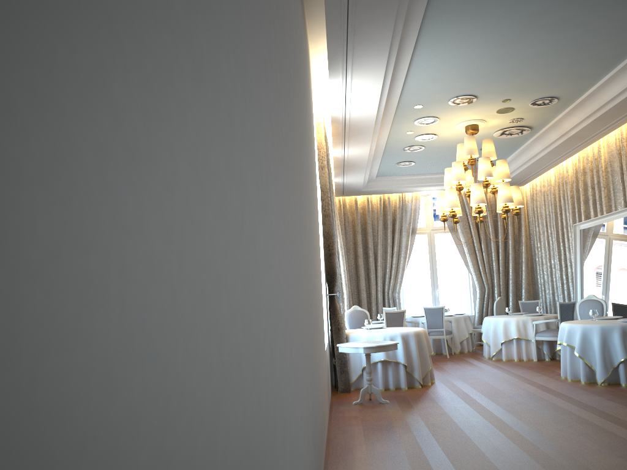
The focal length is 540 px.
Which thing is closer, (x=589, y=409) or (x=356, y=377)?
(x=589, y=409)

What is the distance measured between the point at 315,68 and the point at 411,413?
4691 mm

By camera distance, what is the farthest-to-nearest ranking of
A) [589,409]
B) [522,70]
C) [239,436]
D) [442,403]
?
[522,70], [442,403], [589,409], [239,436]

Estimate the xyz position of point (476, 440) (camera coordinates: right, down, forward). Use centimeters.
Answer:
(152, 191, 504)

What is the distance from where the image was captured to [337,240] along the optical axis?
27.4 ft

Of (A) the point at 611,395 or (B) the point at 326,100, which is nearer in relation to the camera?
(A) the point at 611,395

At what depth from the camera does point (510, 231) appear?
14.1 metres

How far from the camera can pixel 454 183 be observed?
30.7 ft

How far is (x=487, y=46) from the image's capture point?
659 cm

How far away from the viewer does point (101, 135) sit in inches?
19.8

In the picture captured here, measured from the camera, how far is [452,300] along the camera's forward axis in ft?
68.2

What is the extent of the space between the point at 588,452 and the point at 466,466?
1099 millimetres

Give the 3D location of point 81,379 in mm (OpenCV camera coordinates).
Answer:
(-188, 117, 440)

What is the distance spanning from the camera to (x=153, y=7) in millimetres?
680

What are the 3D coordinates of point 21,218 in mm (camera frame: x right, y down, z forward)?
(-199, -11, 370)

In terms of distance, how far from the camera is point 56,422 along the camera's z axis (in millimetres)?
399

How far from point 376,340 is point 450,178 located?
10.9 ft

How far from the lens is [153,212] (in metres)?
0.64

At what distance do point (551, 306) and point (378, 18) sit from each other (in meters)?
9.94

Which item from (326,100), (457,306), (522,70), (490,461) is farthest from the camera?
(457,306)

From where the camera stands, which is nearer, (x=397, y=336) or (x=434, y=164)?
(x=397, y=336)

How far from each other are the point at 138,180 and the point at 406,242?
13826 millimetres

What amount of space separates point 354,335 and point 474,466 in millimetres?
3991
